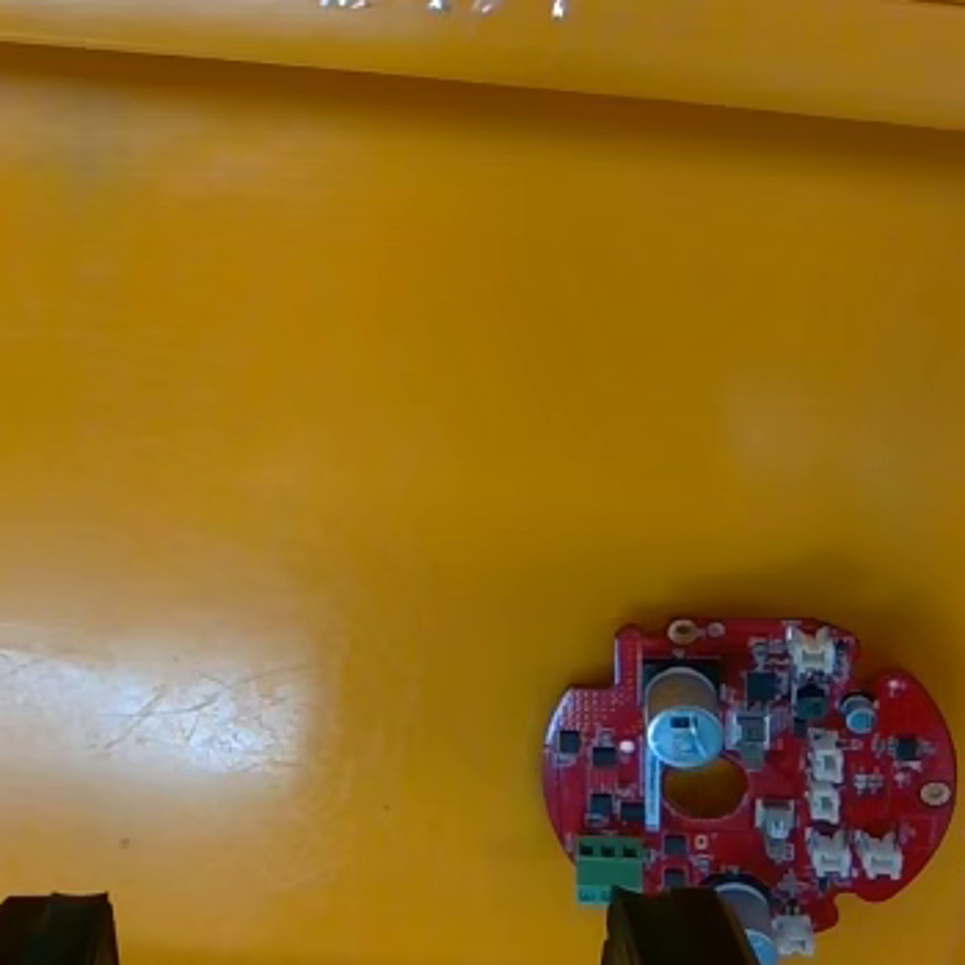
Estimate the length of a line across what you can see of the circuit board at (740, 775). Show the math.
True size ≈ 9.2 cm
Edge pixels: (555, 710), (937, 845)
Size in the image = sqrt((937 - 555)^2 + (845 - 710)^2) = 405 px
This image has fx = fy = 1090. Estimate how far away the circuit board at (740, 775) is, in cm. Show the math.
Depth = focal length * true size / size in the image = 1090 * 9.2 / 405 = 24.8 cm
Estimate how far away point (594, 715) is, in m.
0.25
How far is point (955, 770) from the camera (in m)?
0.24
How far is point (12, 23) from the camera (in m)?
0.14
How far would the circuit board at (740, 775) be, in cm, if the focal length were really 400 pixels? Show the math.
Depth = focal length * true size / size in the image = 400 * 9.2 / 405 = 9.1 cm
